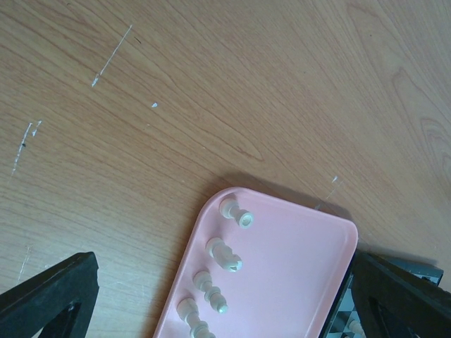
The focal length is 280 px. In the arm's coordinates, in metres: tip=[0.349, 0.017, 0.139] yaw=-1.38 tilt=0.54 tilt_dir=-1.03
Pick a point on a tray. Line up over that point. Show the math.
Tray: pixel (289, 246)
Where the gripper would land: (140, 180)
Error right in the image ≈ 0.147 m
Error up in the image ≈ -0.095 m
Image right, in the arm's axes = (cos(yaw), sin(yaw)) = (cos(-1.38), sin(-1.38)) = (0.190, -0.982)
Image up, in the arm's axes = (-sin(yaw), cos(yaw)) = (0.982, 0.190)
Move = error right × image right + error up × image up = 0.147 × (0.190, -0.982) + (-0.095) × (0.982, 0.190) = (-0.065, -0.162) m
Target = tip + move = (0.349, 0.017) + (-0.065, -0.162) = (0.284, -0.145) m
Distance to move = √((-0.065)² + (-0.162)²) = 0.175 m
Already lined up (within 0.02 m)? 0.175 ≥ 0.02, so no
